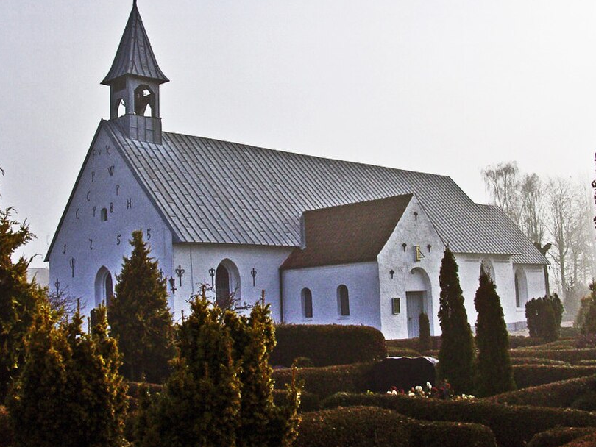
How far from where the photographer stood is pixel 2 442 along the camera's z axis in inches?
292

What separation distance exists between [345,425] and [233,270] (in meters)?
15.6

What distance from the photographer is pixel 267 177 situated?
26.6 m

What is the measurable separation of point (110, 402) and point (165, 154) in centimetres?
1859

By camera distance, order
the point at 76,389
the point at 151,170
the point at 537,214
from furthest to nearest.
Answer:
the point at 537,214 > the point at 151,170 > the point at 76,389

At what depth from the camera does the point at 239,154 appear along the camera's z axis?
27086 millimetres

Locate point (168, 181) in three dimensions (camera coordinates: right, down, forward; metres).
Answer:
(-4.14, -1.34, 22.56)

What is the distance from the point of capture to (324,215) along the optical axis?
81.2 ft

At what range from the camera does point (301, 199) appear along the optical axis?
26.4m

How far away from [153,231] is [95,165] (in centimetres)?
400

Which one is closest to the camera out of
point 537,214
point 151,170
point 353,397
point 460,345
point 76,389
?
point 76,389

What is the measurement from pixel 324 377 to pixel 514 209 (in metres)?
35.7

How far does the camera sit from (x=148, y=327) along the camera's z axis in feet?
41.6

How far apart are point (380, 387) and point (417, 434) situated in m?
5.22

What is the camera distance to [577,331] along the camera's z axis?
2798 centimetres

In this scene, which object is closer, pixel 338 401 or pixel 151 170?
pixel 338 401

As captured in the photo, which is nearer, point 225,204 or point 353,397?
point 353,397

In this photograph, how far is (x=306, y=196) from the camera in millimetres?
26795

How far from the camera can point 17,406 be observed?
5930 mm

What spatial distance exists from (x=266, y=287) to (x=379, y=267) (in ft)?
12.9

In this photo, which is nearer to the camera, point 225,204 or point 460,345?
point 460,345

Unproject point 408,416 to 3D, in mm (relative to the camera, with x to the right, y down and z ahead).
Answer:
(1438, 2522, 9345)

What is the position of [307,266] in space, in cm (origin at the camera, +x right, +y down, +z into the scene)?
(30, 139, 2299)
